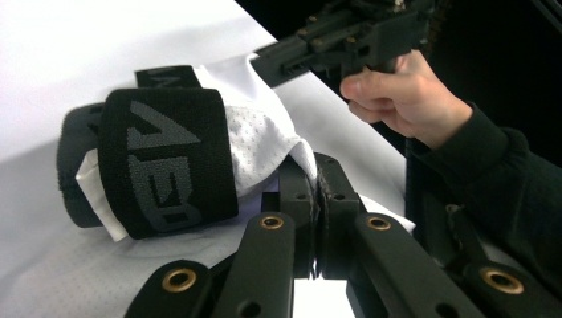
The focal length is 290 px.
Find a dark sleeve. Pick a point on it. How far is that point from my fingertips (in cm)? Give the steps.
Where the fingertips would meet: at (307, 175), depth ≈ 11.2 cm
Dark sleeve: at (504, 182), depth ≈ 26.6 cm
Ahead = object depth − fingertip depth = 26.6 − 11.2 = 15.4 cm
Right of the fingertips ≈ 19.9 cm
Down from the fingertips ≈ 1.5 cm
Total distance = √(ahead² + right² + down²) = √(15.4² + 19.9² + 1.5²) = 25.2 cm
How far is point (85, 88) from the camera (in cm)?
18.3
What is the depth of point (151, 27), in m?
0.260
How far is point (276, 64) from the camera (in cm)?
19.8
